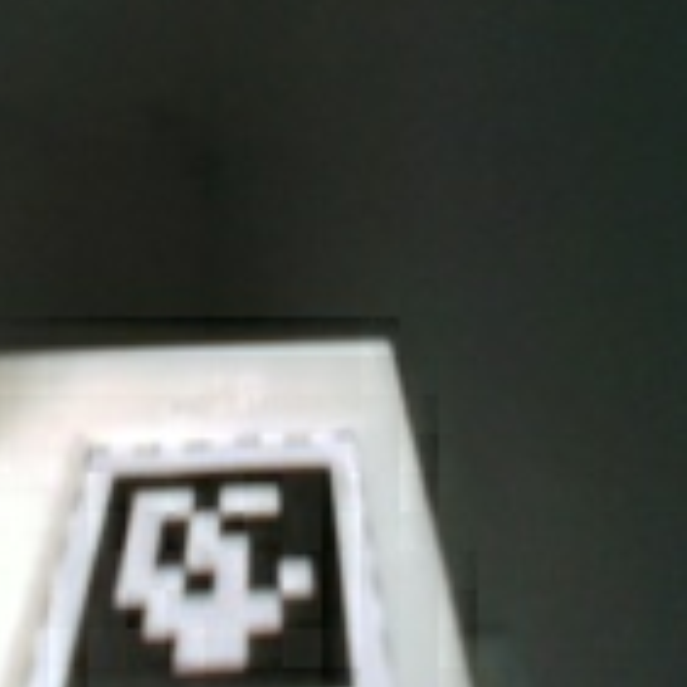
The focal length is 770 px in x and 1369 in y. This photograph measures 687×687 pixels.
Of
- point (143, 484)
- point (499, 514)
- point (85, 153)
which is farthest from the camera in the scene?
point (499, 514)

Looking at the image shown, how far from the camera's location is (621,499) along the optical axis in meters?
0.155

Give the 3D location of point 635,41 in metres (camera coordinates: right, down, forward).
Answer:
(0.051, -0.030, 0.137)

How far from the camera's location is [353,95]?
134mm

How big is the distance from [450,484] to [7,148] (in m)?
0.089

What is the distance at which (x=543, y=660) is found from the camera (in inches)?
6.34

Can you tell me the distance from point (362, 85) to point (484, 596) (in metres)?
0.063

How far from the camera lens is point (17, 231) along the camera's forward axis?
0.437 feet

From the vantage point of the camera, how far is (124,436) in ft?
0.309

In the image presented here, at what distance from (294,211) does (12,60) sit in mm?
51

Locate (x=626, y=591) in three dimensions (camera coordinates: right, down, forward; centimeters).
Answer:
(5.6, 2.8, 16.0)

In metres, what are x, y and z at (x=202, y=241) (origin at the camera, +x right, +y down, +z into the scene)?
(-0.025, -0.010, 0.136)

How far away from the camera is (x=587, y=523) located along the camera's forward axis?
0.156m

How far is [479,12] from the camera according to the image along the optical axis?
133 millimetres

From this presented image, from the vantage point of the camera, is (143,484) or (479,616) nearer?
(143,484)

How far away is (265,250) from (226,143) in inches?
0.51

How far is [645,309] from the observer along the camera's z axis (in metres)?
0.147

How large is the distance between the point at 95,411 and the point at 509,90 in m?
0.078

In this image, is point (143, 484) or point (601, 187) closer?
point (143, 484)

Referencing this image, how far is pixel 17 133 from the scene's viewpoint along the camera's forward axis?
130mm

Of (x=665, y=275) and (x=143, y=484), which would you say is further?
(x=665, y=275)

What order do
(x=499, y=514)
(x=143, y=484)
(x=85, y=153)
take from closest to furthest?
(x=143, y=484) < (x=85, y=153) < (x=499, y=514)
